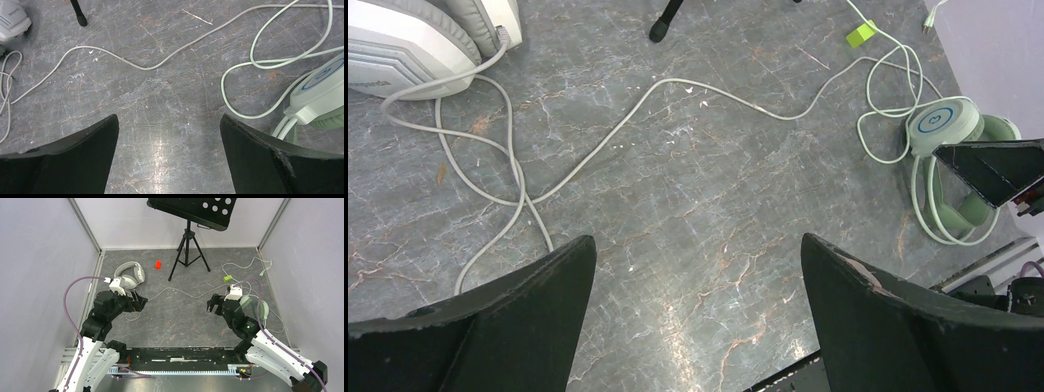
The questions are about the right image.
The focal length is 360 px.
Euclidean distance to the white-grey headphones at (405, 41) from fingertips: 260 mm
